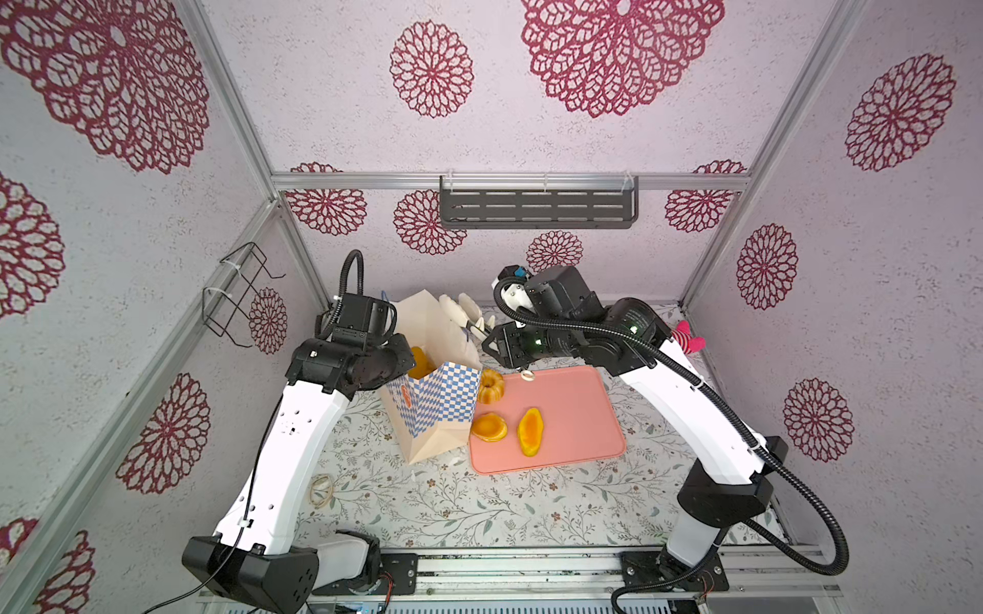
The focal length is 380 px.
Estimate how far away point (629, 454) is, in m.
0.918
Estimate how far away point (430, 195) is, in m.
0.997
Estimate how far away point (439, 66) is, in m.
0.776
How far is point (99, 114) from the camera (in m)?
0.546
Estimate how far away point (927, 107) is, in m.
0.592
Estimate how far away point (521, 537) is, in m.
0.802
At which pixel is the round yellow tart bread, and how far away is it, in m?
(490, 427), 0.907 m
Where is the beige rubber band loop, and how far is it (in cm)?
(312, 482), 85.8 cm
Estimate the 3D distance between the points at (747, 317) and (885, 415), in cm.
39.1
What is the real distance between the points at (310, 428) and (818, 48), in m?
1.124
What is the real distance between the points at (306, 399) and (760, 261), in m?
1.069
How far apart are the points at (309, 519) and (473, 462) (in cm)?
37.3
